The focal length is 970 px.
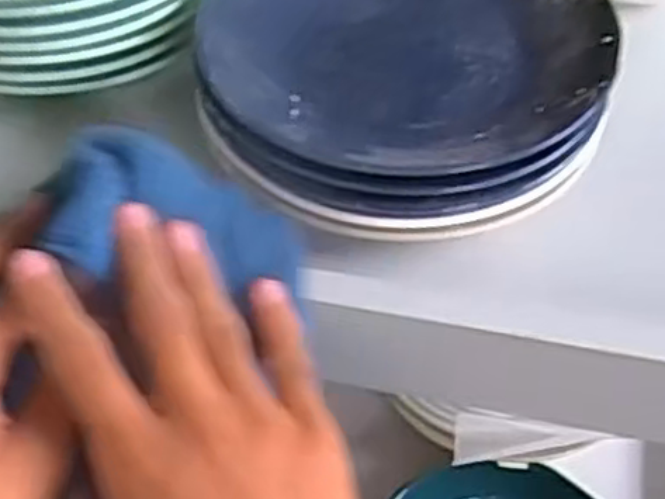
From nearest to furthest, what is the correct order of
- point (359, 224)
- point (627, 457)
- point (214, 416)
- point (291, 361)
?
point (214, 416) < point (291, 361) < point (359, 224) < point (627, 457)

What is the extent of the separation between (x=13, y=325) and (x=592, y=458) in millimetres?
480

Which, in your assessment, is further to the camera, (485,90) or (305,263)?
(485,90)

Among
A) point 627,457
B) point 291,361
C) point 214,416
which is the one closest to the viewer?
point 214,416

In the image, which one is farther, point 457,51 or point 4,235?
point 457,51

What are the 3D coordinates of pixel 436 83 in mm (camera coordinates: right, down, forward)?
(47, -75, 440)

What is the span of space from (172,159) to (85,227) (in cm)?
4.4

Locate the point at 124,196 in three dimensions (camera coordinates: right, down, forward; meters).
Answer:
(-0.081, -0.021, 0.381)

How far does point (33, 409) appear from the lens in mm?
355

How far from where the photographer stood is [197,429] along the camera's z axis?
330 millimetres

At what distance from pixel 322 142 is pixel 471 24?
4.35 inches

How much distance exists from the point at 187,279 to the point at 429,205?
0.109 metres

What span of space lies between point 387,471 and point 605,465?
15.8cm

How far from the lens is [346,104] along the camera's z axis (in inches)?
16.74

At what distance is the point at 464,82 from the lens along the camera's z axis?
0.442 meters

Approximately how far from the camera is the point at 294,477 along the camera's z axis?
0.328 meters

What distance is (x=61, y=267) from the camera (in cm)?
35.9

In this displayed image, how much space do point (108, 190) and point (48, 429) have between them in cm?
9.4

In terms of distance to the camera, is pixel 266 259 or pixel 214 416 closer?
pixel 214 416

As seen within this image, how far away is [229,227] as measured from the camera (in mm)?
392

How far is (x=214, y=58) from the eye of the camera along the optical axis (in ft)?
1.375

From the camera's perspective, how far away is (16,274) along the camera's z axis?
1.171ft

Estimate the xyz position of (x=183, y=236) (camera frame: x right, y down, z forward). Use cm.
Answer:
(-5.8, -0.5, 37.8)
